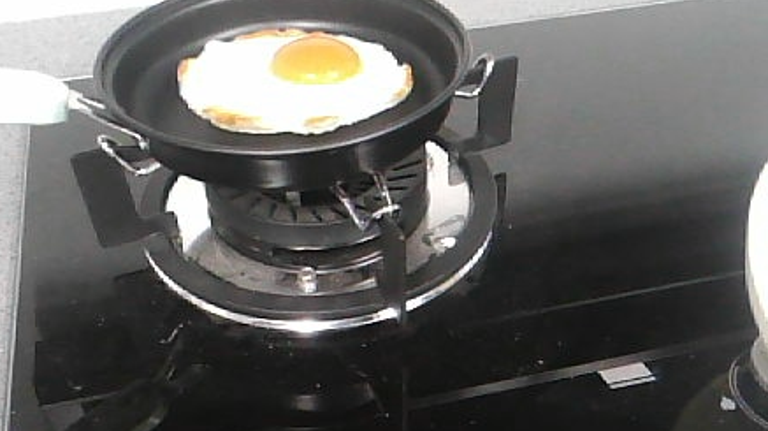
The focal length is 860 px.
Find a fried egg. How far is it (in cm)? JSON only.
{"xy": [271, 80], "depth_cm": 39.5}
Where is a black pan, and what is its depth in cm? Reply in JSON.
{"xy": [392, 14], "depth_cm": 42.5}
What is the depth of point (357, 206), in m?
0.359
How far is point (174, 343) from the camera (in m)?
0.379
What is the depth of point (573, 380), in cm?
36.0
